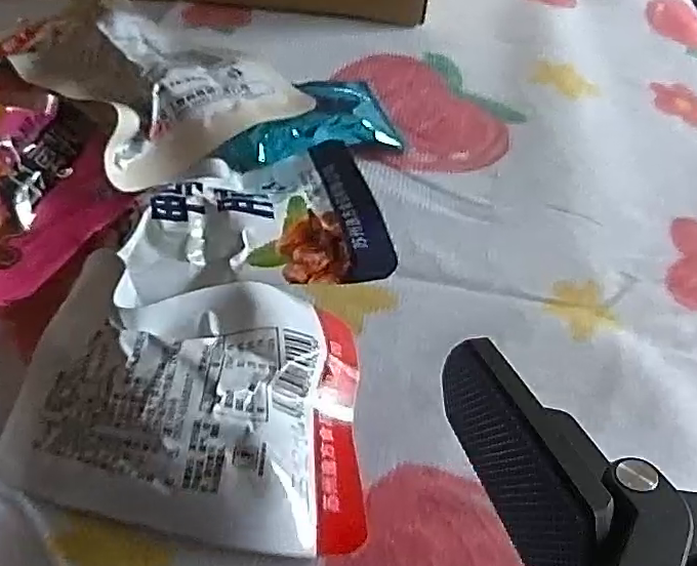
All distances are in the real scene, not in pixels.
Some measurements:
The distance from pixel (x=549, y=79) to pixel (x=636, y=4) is 129 mm.
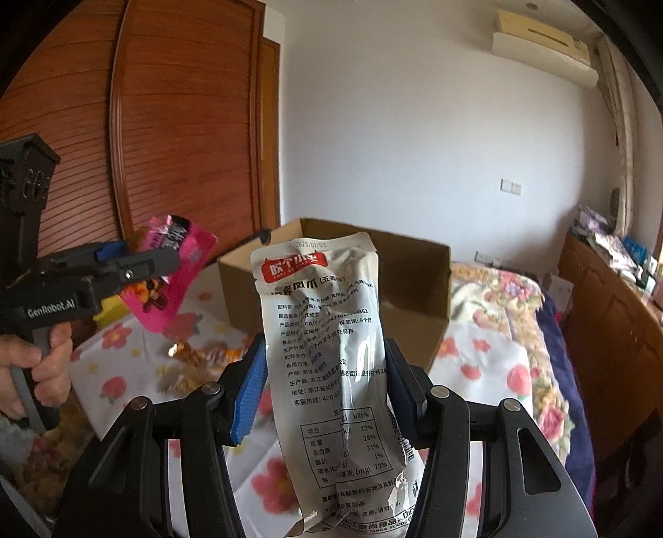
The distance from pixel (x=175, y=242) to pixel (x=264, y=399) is 215 mm.
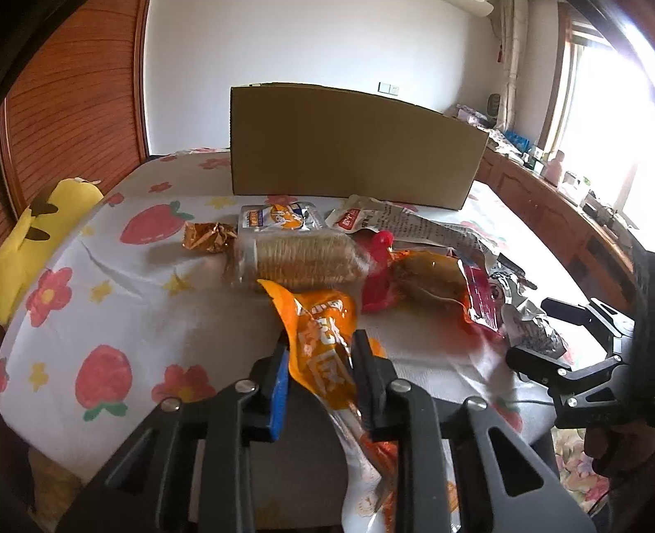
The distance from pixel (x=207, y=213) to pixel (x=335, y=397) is 210 mm.
